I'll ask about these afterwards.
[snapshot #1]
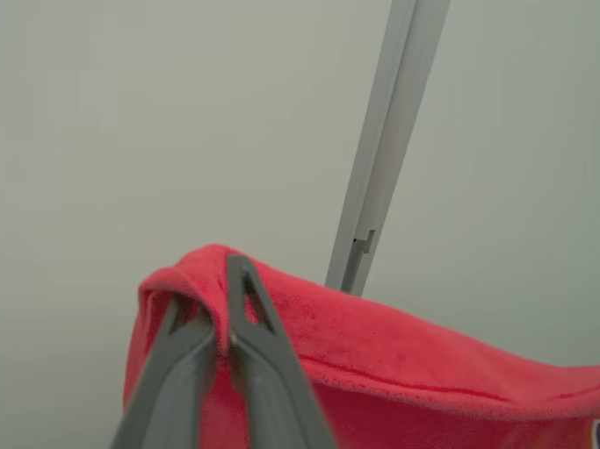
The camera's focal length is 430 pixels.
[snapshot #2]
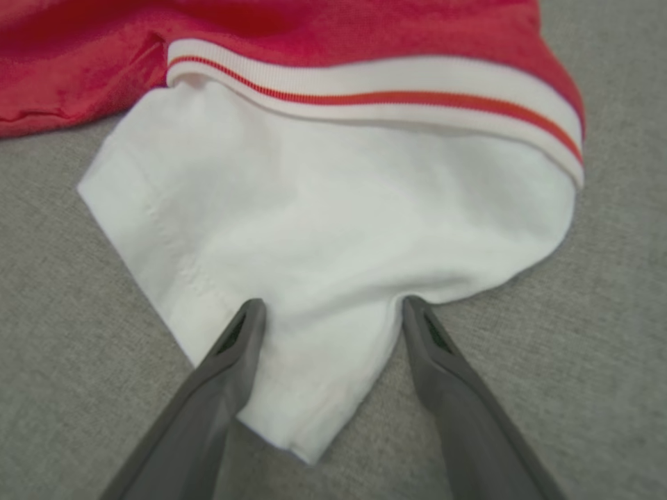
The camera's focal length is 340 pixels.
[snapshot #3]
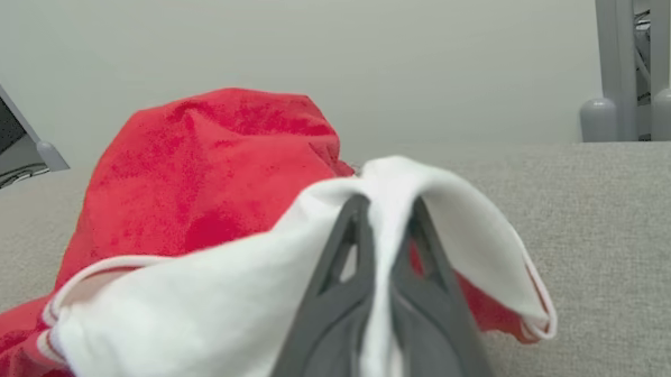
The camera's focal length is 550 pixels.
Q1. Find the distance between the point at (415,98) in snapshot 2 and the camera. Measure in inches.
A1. About 3.9 inches.

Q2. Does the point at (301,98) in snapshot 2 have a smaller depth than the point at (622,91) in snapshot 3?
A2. Yes.

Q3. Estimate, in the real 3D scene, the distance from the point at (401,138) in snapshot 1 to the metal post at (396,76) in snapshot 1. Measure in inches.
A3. About 2.8 inches.

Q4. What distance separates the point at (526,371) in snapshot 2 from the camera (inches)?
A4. About 3.2 inches.

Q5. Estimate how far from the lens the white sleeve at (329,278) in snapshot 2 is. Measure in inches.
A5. About 3.7 inches.

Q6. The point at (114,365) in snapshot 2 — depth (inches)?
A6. About 3.4 inches.

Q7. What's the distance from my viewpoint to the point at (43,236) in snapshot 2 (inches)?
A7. About 4.3 inches.

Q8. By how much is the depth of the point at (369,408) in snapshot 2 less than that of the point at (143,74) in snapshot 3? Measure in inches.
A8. 29.7 inches.

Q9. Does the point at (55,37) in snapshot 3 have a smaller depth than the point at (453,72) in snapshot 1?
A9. No.

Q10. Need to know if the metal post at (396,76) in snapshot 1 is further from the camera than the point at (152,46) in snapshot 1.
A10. Yes.

